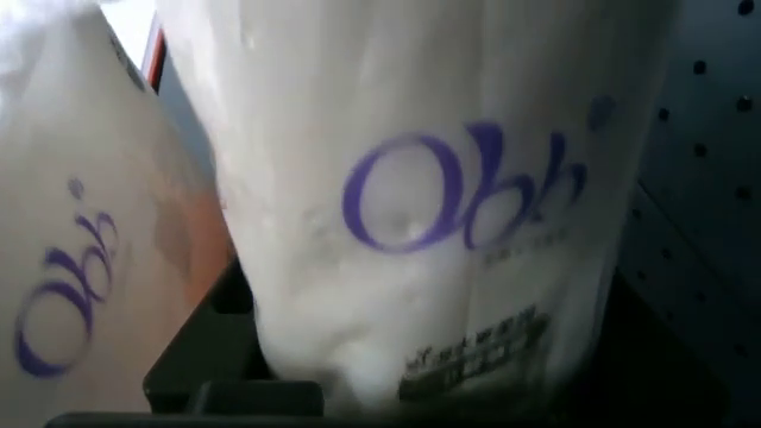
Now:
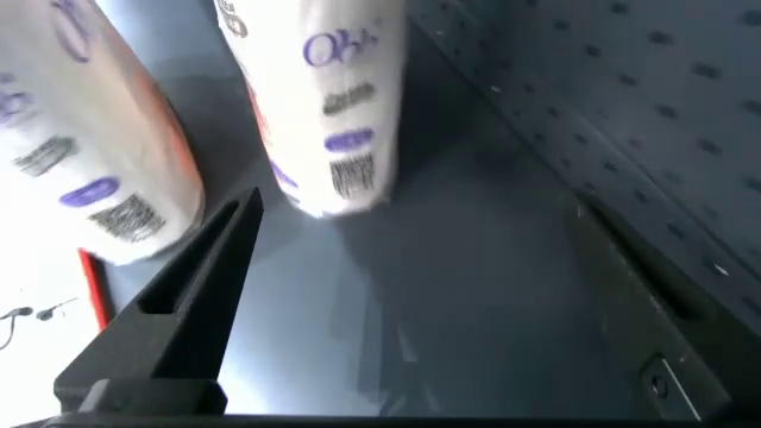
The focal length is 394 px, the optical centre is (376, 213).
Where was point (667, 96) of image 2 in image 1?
out of view
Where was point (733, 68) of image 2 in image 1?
out of view
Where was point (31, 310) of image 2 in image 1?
out of view
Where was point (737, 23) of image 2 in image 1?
out of view
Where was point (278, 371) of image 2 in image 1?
out of view
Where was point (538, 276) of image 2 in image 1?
out of view
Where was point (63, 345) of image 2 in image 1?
out of view
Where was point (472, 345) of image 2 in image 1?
out of view
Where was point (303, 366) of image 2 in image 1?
out of view
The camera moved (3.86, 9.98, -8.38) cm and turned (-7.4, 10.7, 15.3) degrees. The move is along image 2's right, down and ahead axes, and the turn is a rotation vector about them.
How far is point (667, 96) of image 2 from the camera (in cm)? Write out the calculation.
Same point in image 1: out of view, so can't triangulate
Depth by eye ≈ 17.7 cm
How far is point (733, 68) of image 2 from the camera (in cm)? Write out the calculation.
Same point in image 1: out of view, so can't triangulate
Depth by eye ≈ 15.2 cm
